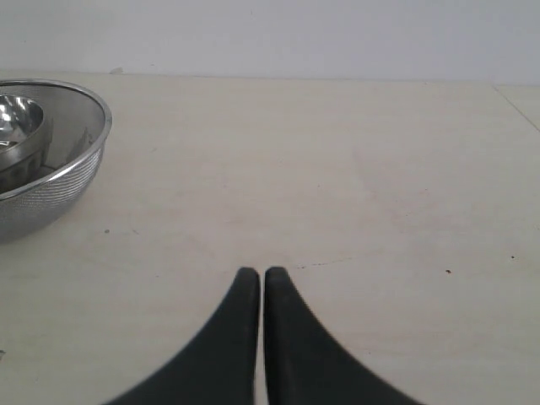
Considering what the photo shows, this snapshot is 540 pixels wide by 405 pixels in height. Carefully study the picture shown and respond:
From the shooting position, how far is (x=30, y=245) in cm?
34.0

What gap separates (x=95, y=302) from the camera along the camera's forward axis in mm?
295

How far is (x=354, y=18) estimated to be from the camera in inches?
22.81

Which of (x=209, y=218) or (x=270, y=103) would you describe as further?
(x=270, y=103)

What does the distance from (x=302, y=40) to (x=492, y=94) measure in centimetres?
28.3

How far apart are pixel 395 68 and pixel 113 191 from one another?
0.443 m

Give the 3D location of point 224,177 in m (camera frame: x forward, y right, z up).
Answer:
(0.421, -0.045, 0.007)

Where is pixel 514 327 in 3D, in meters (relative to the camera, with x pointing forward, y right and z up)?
(0.284, 0.166, -0.097)

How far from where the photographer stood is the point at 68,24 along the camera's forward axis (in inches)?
23.64

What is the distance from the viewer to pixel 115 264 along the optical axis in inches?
12.75

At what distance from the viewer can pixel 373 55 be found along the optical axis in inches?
24.12

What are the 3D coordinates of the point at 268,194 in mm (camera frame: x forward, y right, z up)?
(400, 0, -10)

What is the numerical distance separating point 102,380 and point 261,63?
1.598 feet

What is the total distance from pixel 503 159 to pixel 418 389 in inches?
12.01

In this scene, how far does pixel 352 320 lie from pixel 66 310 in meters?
0.197

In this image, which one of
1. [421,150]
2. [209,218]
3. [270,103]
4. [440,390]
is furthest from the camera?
[270,103]

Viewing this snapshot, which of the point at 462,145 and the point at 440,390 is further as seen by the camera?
the point at 462,145

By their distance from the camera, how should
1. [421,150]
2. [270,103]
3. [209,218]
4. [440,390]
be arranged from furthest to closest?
[270,103] → [421,150] → [209,218] → [440,390]

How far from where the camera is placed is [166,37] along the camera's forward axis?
60.5 centimetres

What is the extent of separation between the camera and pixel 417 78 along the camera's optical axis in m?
0.633

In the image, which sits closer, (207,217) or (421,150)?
(207,217)

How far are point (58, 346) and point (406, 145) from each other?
0.390 metres

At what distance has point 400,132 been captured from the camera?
1.659 ft
